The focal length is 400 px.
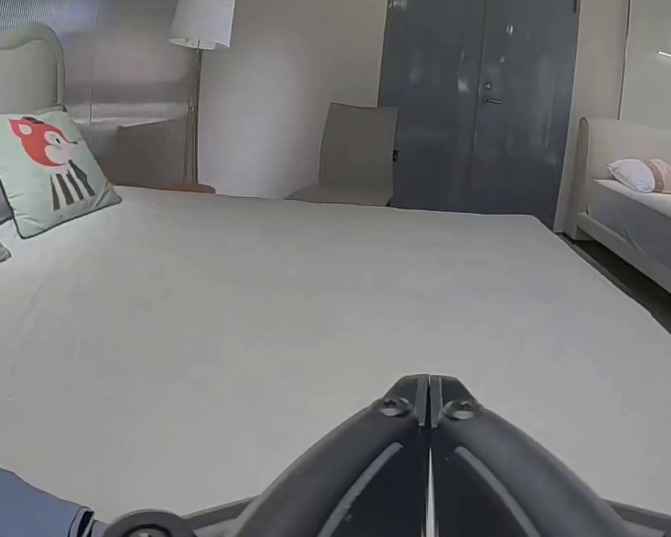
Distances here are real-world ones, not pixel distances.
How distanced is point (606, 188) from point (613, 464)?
2.493m

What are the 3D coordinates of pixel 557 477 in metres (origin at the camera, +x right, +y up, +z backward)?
(0.040, -0.043, -0.064)

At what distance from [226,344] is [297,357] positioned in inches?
4.29

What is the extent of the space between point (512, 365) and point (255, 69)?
2.760 metres

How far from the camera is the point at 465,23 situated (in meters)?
2.369

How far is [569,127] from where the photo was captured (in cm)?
253.4

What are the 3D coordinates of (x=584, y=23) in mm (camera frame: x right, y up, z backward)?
(1784, 1817, -2196)

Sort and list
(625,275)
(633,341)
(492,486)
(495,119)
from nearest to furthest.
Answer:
(492,486) < (633,341) < (625,275) < (495,119)

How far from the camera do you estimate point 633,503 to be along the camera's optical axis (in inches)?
11.17

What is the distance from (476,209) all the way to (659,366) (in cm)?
255.6

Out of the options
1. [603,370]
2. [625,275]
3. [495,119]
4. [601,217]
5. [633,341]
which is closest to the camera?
[603,370]

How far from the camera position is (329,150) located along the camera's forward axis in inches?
78.68

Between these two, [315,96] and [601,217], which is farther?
[315,96]

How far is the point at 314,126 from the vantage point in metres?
2.769

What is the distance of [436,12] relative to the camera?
2367 mm

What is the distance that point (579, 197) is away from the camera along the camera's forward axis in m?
2.561

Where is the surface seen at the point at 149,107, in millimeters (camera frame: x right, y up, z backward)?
(-1213, 929, -2271)

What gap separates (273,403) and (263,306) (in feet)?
0.812

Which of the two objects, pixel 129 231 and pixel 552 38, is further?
pixel 552 38

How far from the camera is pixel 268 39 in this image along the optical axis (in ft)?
8.448

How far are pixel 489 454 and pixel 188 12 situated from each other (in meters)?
2.457

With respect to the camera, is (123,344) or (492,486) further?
(123,344)

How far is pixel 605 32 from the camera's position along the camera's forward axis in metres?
2.187
